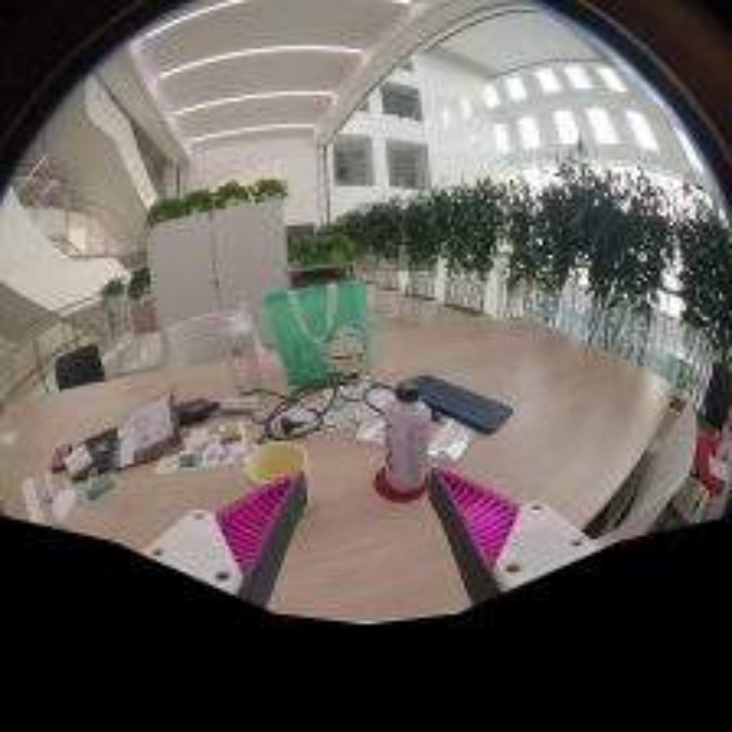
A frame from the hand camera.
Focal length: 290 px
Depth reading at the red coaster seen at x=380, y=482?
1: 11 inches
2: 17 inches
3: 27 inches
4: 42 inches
2: 17 inches
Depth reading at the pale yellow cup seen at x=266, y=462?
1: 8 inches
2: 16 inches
2: 16 inches
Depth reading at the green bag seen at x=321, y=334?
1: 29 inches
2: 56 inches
1: 29 inches
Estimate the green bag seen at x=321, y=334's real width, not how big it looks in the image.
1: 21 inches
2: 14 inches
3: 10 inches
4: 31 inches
3: 10 inches
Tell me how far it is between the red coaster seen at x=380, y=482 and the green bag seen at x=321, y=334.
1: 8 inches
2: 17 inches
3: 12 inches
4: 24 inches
2: 17 inches
